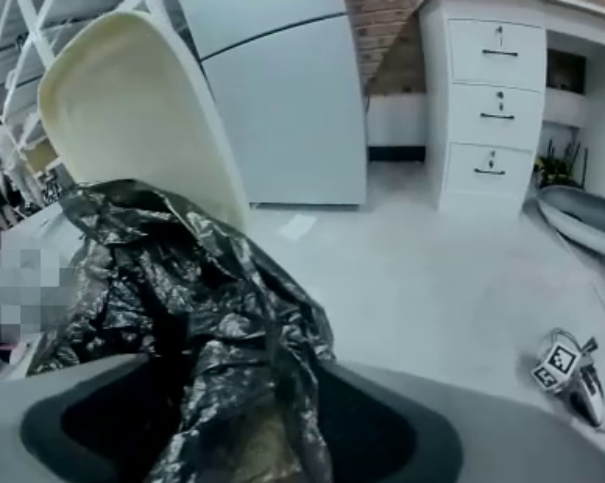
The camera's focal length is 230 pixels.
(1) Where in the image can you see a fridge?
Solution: (256, 25)
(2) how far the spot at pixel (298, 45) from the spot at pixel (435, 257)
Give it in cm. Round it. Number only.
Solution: 77
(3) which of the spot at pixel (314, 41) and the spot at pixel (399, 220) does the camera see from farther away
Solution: spot at pixel (399, 220)
